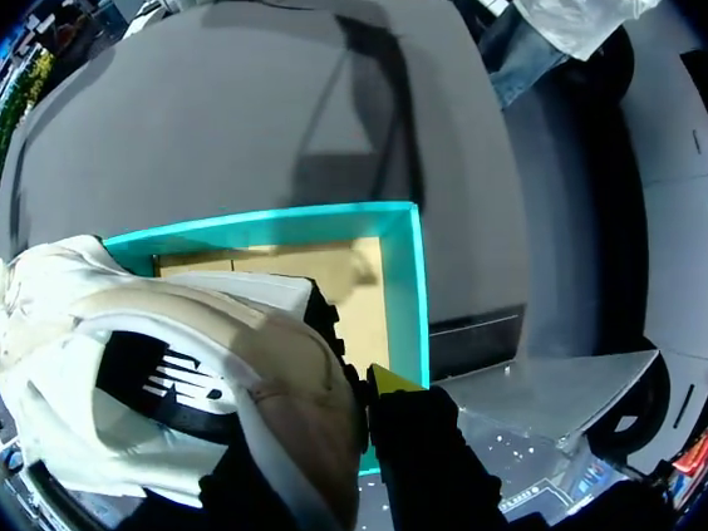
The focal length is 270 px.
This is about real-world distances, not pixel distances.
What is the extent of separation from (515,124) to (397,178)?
1.60 m

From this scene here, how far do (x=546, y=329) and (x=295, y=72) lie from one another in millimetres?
1881

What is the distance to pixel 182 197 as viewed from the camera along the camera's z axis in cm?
34.4

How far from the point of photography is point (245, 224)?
23.3cm

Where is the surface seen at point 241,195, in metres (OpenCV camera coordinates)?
(-0.165, -0.103, 0.357)

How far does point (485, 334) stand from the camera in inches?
16.16

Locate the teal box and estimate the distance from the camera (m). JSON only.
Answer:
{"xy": [414, 284], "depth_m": 0.255}

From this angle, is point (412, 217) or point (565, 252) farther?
point (565, 252)

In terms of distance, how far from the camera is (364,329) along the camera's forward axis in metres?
0.38

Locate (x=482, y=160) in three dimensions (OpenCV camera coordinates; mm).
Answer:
(228, -189, 407)

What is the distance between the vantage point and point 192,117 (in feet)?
1.12

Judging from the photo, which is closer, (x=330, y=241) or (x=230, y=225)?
(x=230, y=225)

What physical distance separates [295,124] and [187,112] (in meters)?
0.21

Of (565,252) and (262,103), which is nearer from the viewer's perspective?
(262,103)

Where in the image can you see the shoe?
[157, 369]

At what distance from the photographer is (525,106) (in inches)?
53.51

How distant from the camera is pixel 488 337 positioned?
412 mm

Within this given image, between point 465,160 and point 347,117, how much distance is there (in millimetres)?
210

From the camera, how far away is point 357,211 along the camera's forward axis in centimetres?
23.9
